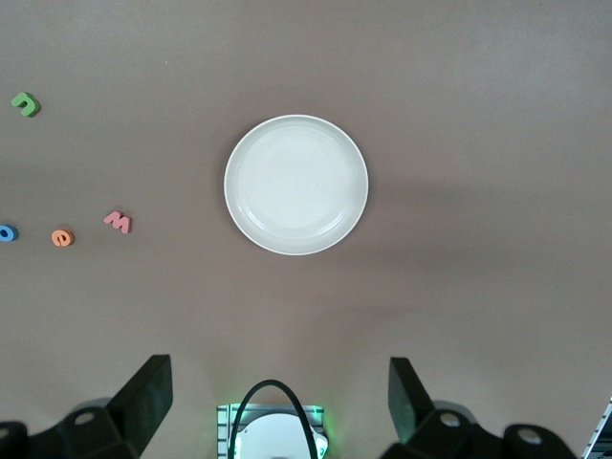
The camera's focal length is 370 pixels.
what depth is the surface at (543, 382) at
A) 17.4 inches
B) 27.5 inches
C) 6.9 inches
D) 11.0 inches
B
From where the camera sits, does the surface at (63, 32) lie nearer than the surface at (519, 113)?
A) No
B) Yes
B
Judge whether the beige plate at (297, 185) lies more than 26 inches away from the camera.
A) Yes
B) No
B
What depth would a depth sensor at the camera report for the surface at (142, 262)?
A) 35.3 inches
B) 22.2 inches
B
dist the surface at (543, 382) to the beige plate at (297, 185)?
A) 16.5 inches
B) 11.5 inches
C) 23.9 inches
C
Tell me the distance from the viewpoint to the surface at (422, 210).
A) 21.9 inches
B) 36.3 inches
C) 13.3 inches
A
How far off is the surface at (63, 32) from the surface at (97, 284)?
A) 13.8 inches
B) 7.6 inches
A
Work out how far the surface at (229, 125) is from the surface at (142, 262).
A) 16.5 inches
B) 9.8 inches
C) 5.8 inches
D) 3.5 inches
B
